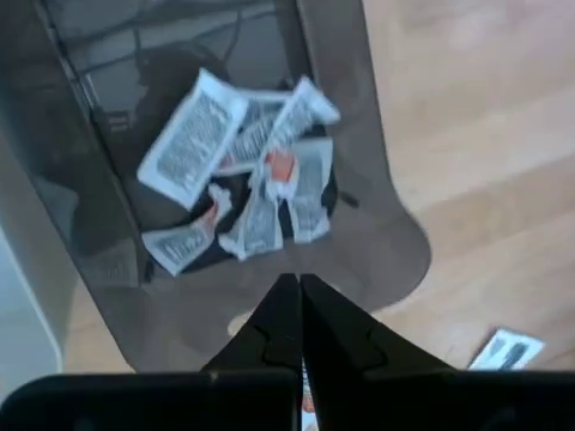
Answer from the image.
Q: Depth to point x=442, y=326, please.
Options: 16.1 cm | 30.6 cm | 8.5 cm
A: 30.6 cm
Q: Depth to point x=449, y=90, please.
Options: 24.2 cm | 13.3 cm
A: 24.2 cm
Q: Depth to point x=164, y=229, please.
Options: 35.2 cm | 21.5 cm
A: 21.5 cm
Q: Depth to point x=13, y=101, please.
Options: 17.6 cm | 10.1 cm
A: 17.6 cm
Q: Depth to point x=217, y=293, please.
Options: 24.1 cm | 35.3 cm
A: 24.1 cm
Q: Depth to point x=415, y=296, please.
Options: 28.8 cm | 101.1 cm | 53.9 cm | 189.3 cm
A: 28.8 cm
